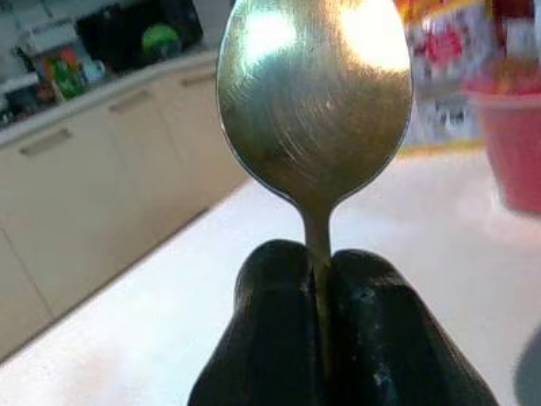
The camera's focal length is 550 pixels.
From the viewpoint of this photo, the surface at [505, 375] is 0.236 m away.
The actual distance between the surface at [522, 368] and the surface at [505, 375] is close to 0.008 m.
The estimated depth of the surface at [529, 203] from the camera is 0.345 m.
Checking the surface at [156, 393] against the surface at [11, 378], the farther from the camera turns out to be the surface at [11, 378].
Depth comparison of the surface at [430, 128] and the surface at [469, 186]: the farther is the surface at [430, 128].
